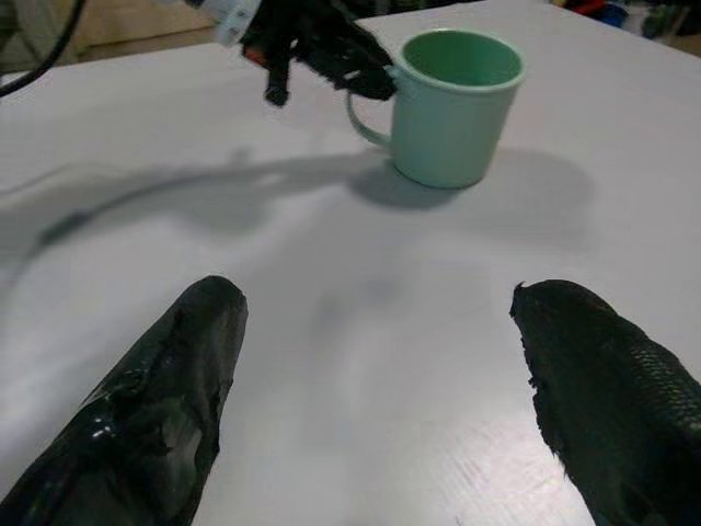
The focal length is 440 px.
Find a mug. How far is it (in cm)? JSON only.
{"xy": [451, 109], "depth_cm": 27.9}
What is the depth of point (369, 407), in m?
0.215
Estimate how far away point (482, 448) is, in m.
0.203
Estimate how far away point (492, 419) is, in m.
0.213
